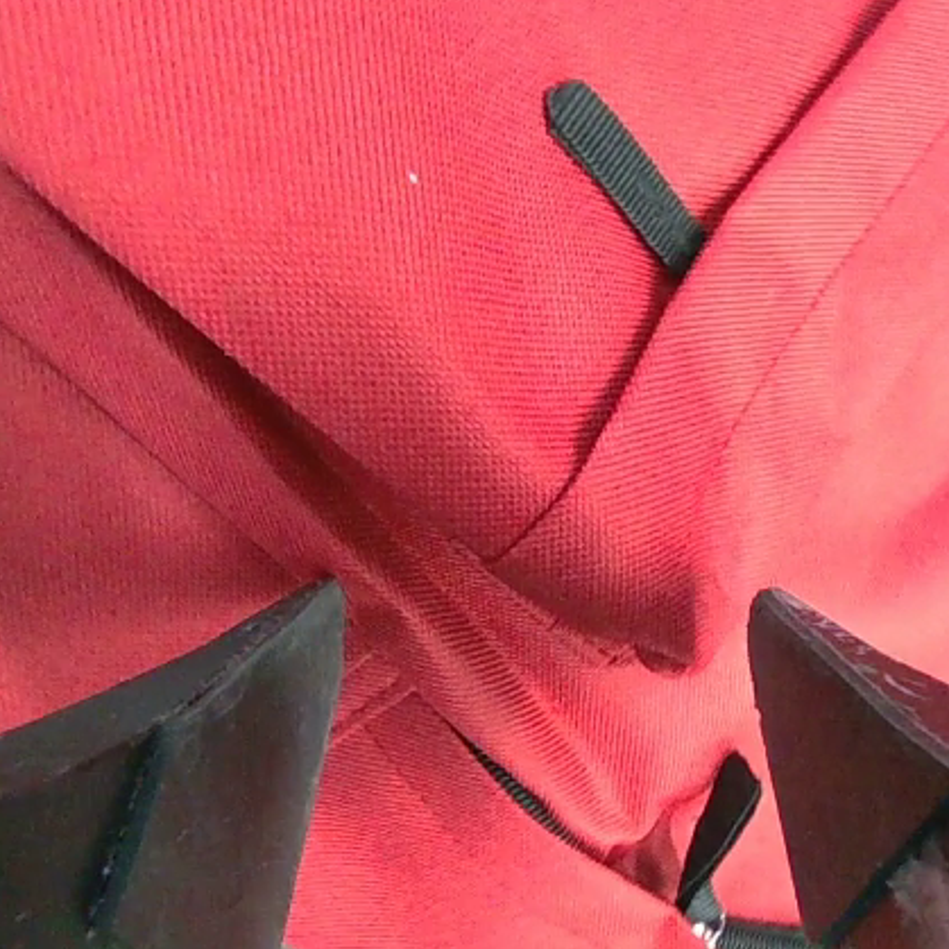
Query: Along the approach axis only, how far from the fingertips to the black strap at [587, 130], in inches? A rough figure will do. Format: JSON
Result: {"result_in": 2}
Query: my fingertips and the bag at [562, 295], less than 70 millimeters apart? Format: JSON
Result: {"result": true}
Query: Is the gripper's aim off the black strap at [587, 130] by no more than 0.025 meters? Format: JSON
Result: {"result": false}
